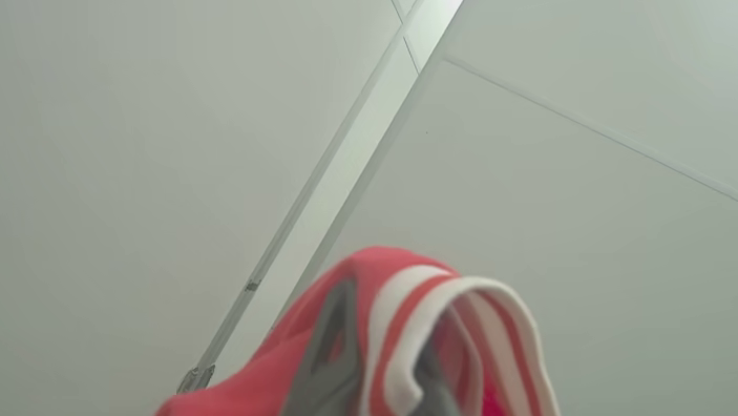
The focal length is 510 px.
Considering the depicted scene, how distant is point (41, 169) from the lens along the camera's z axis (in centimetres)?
68.1

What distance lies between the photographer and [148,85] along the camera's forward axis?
0.76 metres

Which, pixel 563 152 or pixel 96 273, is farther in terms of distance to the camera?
pixel 563 152

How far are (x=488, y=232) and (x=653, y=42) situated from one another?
519 mm

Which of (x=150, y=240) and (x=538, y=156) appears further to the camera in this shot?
(x=538, y=156)

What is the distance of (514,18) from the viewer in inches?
46.56

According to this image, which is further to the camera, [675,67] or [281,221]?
[281,221]

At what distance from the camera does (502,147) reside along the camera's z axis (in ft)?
3.74

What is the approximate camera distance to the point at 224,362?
127.8cm

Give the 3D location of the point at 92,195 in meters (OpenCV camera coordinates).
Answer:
(-0.409, -0.017, 0.772)

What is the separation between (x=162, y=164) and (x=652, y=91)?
95.9 cm

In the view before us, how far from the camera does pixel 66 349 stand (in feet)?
2.84

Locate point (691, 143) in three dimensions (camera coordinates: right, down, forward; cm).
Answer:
(64.6, -12.9, 103.0)

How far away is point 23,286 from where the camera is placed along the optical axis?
2.421 feet

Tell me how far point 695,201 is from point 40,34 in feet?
3.64

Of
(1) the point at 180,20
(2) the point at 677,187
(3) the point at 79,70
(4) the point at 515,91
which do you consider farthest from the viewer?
(4) the point at 515,91

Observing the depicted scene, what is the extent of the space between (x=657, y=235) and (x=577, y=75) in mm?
378

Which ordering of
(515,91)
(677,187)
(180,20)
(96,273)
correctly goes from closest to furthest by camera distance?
1. (180,20)
2. (96,273)
3. (677,187)
4. (515,91)

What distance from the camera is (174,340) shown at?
1129 millimetres

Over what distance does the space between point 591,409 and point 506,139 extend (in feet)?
1.93

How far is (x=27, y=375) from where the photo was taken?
81.7 centimetres

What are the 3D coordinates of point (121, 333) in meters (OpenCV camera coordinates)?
(-0.472, 0.240, 0.968)

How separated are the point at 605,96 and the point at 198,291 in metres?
0.96
